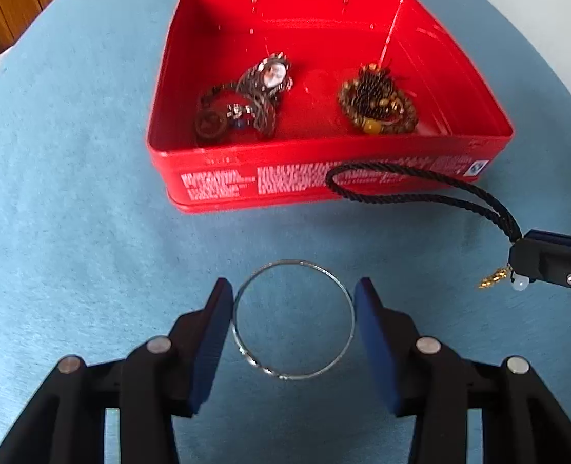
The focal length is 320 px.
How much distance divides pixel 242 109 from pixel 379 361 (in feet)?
0.72

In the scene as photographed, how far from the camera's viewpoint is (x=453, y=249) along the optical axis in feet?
0.69

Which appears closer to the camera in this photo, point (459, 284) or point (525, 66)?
point (459, 284)

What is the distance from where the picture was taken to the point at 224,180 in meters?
0.18

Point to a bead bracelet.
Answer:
(377,105)

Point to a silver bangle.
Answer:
(294, 320)

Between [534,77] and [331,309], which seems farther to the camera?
[534,77]

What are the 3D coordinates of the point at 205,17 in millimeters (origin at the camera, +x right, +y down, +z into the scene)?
(-88, -226, 271)

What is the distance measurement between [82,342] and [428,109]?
1.133 ft

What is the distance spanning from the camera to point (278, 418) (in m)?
0.16

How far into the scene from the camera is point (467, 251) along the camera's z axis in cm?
21.0

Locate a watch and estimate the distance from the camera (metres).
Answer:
(273, 73), 0.237 metres

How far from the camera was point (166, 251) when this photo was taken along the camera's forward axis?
0.648 ft

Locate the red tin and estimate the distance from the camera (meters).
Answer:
(293, 179), 0.188 meters

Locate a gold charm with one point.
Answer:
(493, 278)

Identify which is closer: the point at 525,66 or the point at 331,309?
the point at 331,309

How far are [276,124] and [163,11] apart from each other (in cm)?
26.4

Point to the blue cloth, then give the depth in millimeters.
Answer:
(53, 202), 205 millimeters

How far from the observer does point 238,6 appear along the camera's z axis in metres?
0.27

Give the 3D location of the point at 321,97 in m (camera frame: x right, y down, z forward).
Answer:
(0.032, -0.119, 0.262)

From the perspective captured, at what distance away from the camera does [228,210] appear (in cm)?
21.2

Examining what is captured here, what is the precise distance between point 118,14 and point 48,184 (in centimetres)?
29.1

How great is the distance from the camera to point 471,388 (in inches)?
2.49
